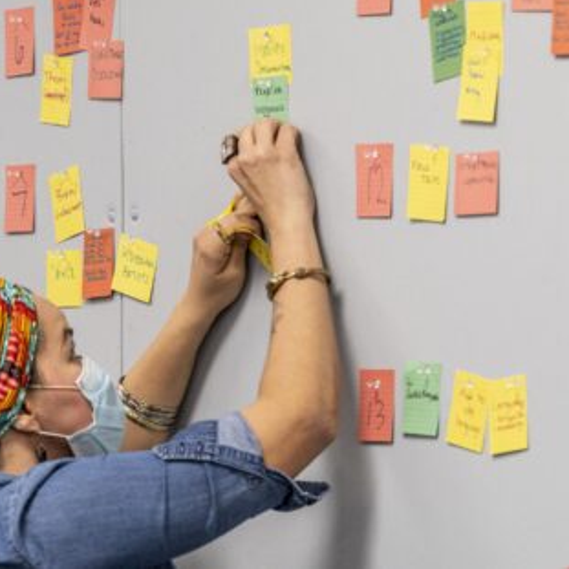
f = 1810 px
What is the distance between the camera and the green sticky note at (x=447, y=39)? 205 cm.
Please tell me how long the green sticky note at (x=447, y=39) is. 9 cm.
Could you work out the distance between the green sticky note at (x=447, y=39) and the yellow sticky note at (x=469, y=410)? 42 cm.
How long is the yellow sticky note at (x=469, y=410) in actual size? 8 cm.
